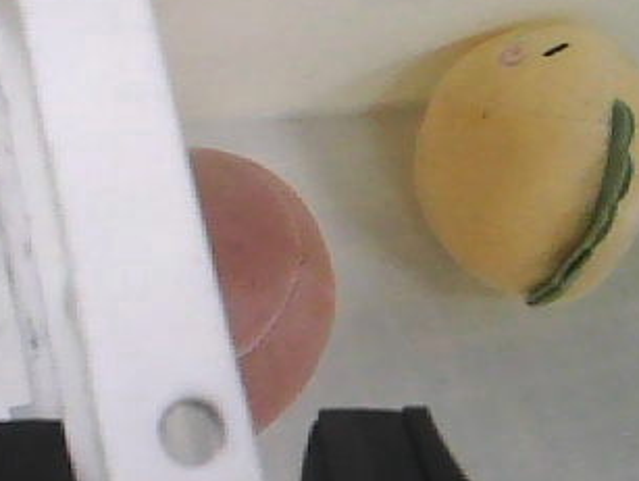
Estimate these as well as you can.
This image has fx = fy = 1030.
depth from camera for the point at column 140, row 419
8.8 cm
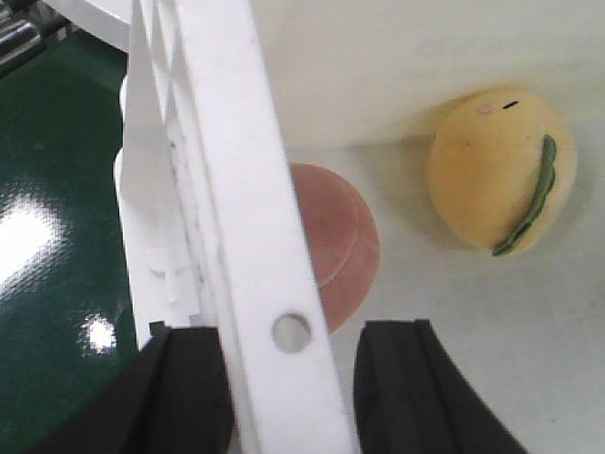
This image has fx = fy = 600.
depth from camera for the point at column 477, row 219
33.4 cm
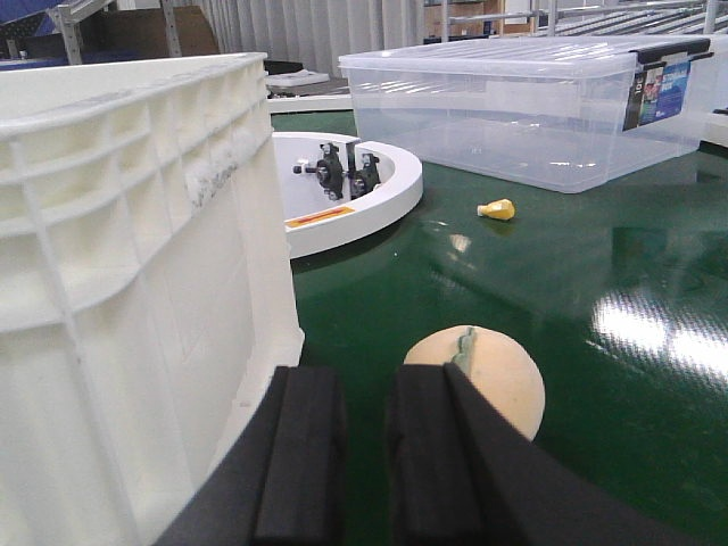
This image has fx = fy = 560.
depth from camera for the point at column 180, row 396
21.8 cm
